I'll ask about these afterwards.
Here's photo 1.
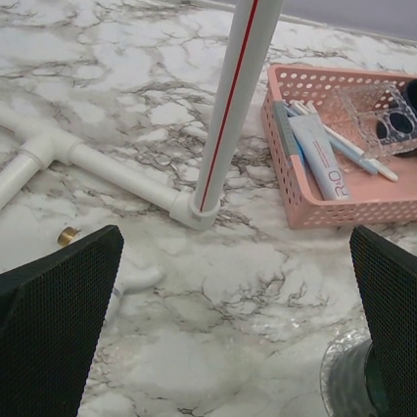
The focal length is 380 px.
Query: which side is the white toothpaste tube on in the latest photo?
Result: right
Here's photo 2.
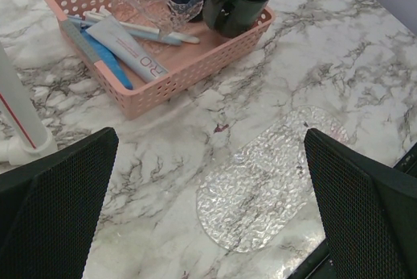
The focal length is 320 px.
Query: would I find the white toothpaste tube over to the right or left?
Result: left
